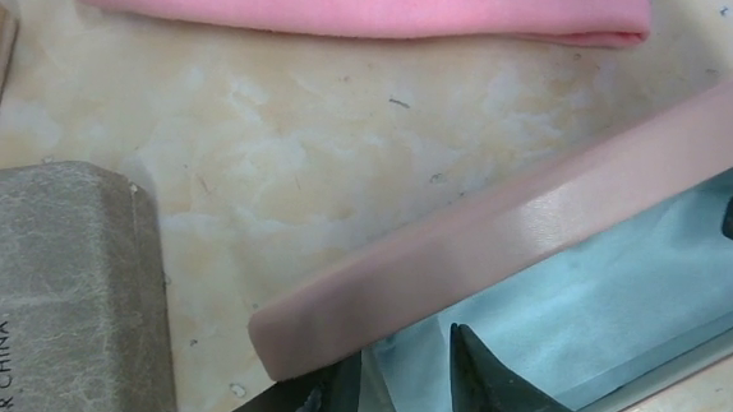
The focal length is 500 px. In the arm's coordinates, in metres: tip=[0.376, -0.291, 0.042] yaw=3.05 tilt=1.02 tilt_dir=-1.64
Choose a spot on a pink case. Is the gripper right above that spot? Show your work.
Pink case: at (442, 259)
Going straight down, the gripper lands at: (405, 337)
Offset right in the picture: about 0.009 m
Offset up in the picture: about 0.013 m
Picture right, in the arm's axes = (cos(yaw), sin(yaw)) = (cos(3.05), sin(3.05)) = (-0.996, 0.091)
Picture up, in the arm's axes = (-sin(yaw), cos(yaw)) = (-0.091, -0.996)
Move = offset right * picture right + offset up * picture up = 0.009 * (-0.996, 0.091) + 0.013 * (-0.091, -0.996) = (-0.010, -0.012) m
Goal = tip + move = (0.376, -0.291) + (-0.010, -0.012) = (0.366, -0.303) m
Distance to move = sqrt((-0.010)^2 + (-0.012)^2) = 0.016 m
Lined up (within 0.02 m)? 0.016 < 0.02, so yes
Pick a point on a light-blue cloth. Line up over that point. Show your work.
Light-blue cloth: at (581, 323)
Going straight down, the gripper lands at: (405, 337)
Offset right in the picture: about 0.059 m
Offset up in the picture: about 0.005 m
Picture right, in the arm's axes = (cos(yaw), sin(yaw)) = (cos(3.05), sin(3.05)) = (-0.996, 0.091)
Picture up, in the arm's axes = (-sin(yaw), cos(yaw)) = (-0.091, -0.996)
Move = offset right * picture right + offset up * picture up = 0.059 * (-0.996, 0.091) + 0.005 * (-0.091, -0.996) = (-0.059, 0.000) m
Goal = tip + move = (0.376, -0.291) + (-0.059, 0.000) = (0.317, -0.291) m
Distance to move = sqrt((-0.059)^2 + 0.000^2) = 0.059 m
Lined up before the move (within 0.02 m)? 0.059 >= 0.02, so no
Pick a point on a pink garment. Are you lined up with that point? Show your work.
Pink garment: at (576, 5)
Going straight down, the gripper lands at: (405, 337)
Offset right in the picture: about 0.056 m
Offset up in the picture: about 0.108 m
Picture right, in the arm's axes = (cos(yaw), sin(yaw)) = (cos(3.05), sin(3.05)) = (-0.996, 0.091)
Picture up, in the arm's axes = (-sin(yaw), cos(yaw)) = (-0.091, -0.996)
Move = offset right * picture right + offset up * picture up = 0.056 * (-0.996, 0.091) + 0.108 * (-0.091, -0.996) = (-0.066, -0.102) m
Goal = tip + move = (0.376, -0.291) + (-0.066, -0.102) = (0.310, -0.393) m
Distance to move = sqrt((-0.066)^2 + (-0.102)^2) = 0.121 m
Lined up (within 0.02 m)? 0.121 >= 0.02, so no
